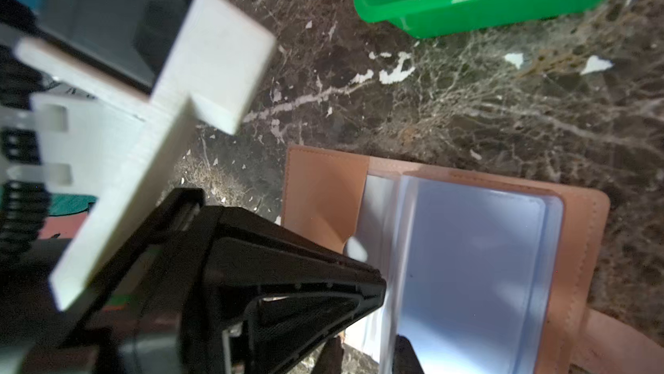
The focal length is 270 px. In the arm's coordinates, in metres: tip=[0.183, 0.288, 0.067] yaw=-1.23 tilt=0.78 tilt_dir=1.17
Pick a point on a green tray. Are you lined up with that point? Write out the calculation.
Green tray: pixel (517, 4)
Spot straight below the gripper: (416, 310)
Error right in the image ≈ 0.047 m
Error up in the image ≈ 0.117 m
Image right, in the arm's axes = (cos(yaw), sin(yaw)) = (cos(-1.23), sin(-1.23)) = (0.334, -0.942)
Image up, in the arm's axes = (-sin(yaw), cos(yaw)) = (0.942, 0.334)
Move = error right * image right + error up * image up = 0.047 * (0.334, -0.942) + 0.117 * (0.942, 0.334) = (0.126, -0.005) m
Goal = tip + move = (0.183, 0.288) + (0.126, -0.005) = (0.309, 0.283) m
Distance to move = sqrt(0.126^2 + (-0.005)^2) = 0.126 m
Lined up (within 0.02 m)? 0.126 >= 0.02, so no
